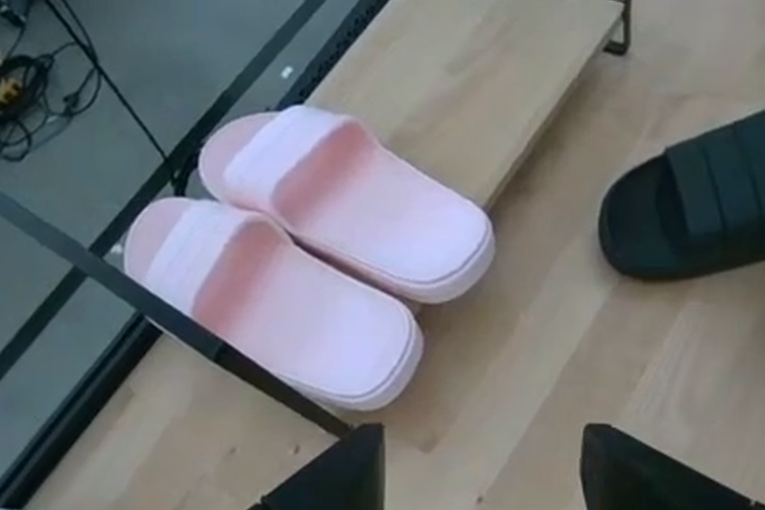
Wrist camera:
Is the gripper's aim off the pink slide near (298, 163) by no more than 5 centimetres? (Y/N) N.
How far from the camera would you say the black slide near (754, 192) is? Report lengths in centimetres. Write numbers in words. Forty centimetres.
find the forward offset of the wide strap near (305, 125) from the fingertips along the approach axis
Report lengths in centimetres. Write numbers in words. Thirty-seven centimetres.
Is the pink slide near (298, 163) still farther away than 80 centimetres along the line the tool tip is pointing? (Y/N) N.
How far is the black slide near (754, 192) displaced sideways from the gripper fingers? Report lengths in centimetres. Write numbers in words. Twenty centimetres right.
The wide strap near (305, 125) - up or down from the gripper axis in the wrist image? Up.
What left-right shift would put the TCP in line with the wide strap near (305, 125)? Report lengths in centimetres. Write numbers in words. Ten centimetres left.
